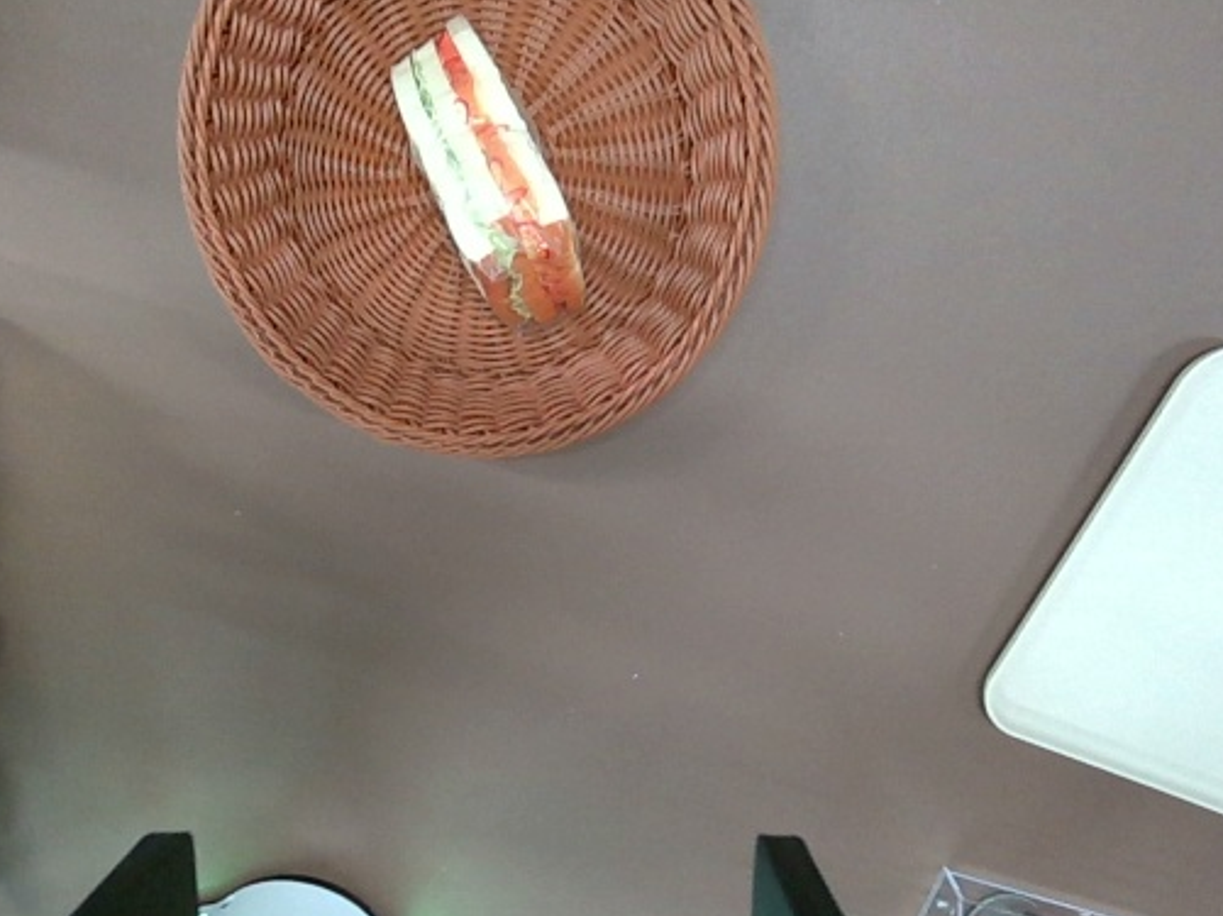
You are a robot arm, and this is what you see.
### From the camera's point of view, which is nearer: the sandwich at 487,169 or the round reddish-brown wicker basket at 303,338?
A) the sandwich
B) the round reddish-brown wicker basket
A

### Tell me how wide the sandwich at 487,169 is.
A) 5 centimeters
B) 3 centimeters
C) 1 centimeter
A

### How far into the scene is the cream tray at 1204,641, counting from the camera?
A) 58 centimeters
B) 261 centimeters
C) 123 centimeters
A

